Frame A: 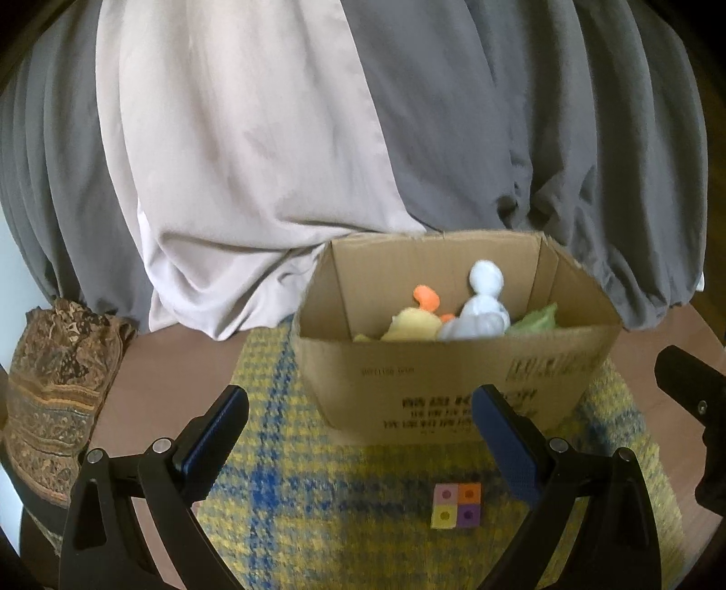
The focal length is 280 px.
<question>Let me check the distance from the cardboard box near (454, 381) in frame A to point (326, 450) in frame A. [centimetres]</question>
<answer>About 15.8cm.</answer>
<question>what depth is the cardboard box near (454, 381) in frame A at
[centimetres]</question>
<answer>About 16.7cm.</answer>
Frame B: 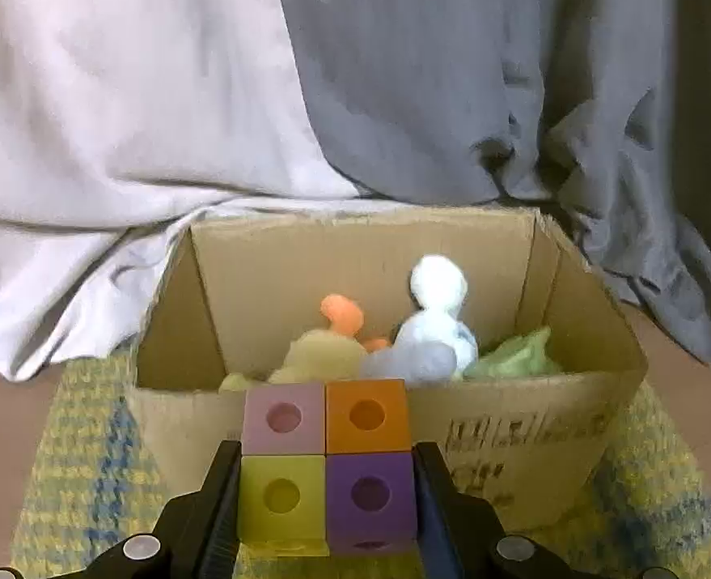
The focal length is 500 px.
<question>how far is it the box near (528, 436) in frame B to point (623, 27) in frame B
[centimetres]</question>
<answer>About 33.0cm.</answer>
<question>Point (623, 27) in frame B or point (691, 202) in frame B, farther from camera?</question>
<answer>Point (691, 202) in frame B.</answer>
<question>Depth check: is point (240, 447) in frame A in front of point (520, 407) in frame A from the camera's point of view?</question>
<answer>No.</answer>
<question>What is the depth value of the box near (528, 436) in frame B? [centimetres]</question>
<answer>About 20.8cm.</answer>
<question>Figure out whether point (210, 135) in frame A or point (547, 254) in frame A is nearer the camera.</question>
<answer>Point (547, 254) in frame A.</answer>
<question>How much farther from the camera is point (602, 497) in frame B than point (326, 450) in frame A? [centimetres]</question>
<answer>4.1cm.</answer>
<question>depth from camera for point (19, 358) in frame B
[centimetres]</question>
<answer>About 38.3cm.</answer>
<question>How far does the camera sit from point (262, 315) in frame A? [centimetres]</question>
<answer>About 41.9cm.</answer>
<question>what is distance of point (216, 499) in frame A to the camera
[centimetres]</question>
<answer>About 20.8cm.</answer>
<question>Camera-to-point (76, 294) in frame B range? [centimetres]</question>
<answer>About 41.7cm.</answer>
